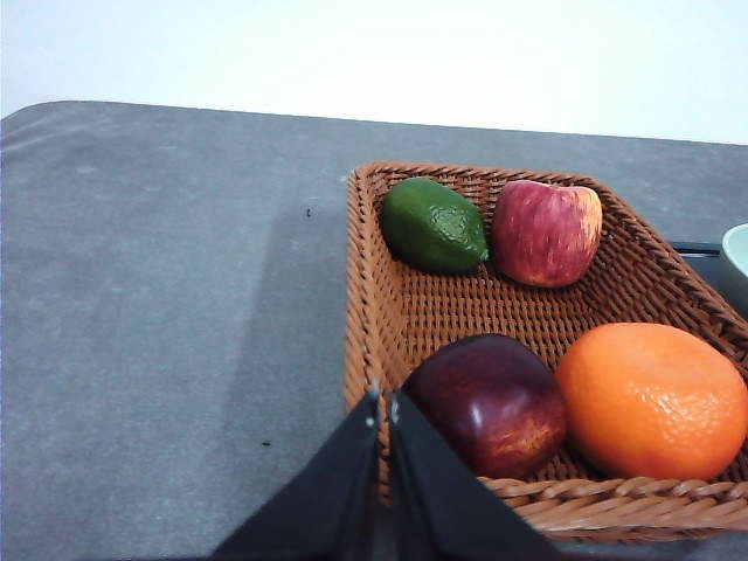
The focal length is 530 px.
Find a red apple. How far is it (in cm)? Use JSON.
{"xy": [546, 231], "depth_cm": 33.0}
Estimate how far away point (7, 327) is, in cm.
30.8
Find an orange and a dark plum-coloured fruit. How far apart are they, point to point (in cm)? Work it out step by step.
Orange: pixel (655, 401), depth ≈ 20.6 cm
Dark plum-coloured fruit: pixel (493, 401), depth ≈ 19.8 cm
Gap across the image ≈ 6.3 cm
Depth gap = 20.6 - 19.8 = 0.8 cm
Total distance = √(gap across the image² + depth gap²) = √(6.3² + 0.8²) = 6.4 cm
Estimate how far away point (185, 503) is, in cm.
22.7
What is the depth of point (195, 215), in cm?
44.3
